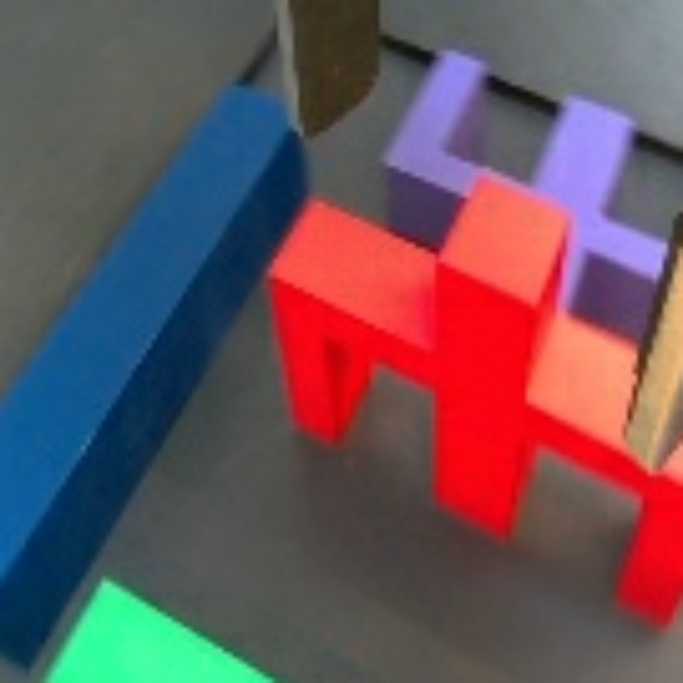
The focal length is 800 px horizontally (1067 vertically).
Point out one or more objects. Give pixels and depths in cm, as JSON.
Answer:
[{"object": "blue bar", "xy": [113, 361], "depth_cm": 29.7}]

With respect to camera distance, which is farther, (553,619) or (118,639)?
(553,619)

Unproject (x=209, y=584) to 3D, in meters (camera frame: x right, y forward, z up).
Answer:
(-0.047, 0.293, -0.067)

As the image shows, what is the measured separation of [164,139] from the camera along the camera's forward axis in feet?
1.284

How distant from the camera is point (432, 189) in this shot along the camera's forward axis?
1.122ft

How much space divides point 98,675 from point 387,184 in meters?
0.194

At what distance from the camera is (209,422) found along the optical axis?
32.7 centimetres

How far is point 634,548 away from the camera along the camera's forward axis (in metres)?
0.250

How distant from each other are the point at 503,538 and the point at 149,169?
21.0cm

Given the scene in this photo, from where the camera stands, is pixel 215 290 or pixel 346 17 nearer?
pixel 346 17

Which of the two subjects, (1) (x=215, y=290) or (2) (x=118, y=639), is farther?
(1) (x=215, y=290)

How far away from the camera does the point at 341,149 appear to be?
39.9cm

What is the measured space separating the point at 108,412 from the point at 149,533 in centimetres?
4.1

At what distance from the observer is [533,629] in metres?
0.272

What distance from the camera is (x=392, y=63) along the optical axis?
1.403ft

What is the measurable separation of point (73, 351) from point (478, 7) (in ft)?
0.776

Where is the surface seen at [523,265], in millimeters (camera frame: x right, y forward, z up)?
(51, 220, 16)

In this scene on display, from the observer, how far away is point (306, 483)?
309 millimetres
